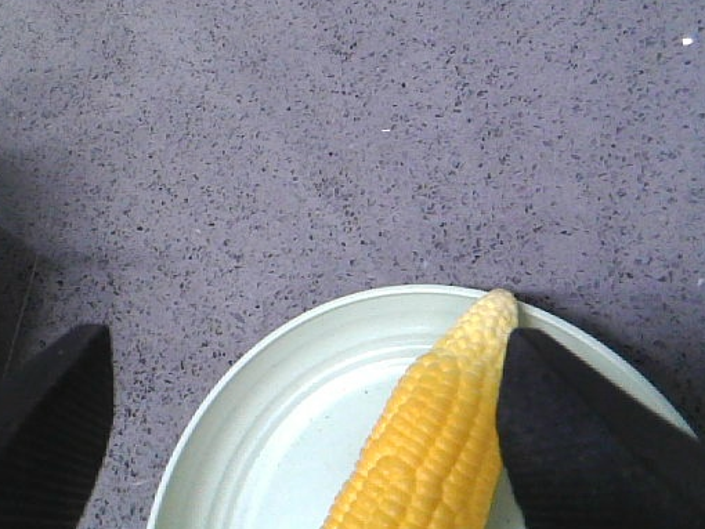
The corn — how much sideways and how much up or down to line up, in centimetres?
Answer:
Correction is 3.1 centimeters to the right and 8.3 centimeters down.
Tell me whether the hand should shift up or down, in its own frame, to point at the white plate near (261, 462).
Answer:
In the gripper frame, the vertical direction toward the white plate near (261, 462) is down.
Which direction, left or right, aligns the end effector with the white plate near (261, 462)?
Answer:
Left for the white plate near (261, 462).
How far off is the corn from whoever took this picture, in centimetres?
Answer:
It's about 20.5 centimeters away.
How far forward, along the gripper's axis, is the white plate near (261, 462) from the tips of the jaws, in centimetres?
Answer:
Something like 11.3 centimeters.
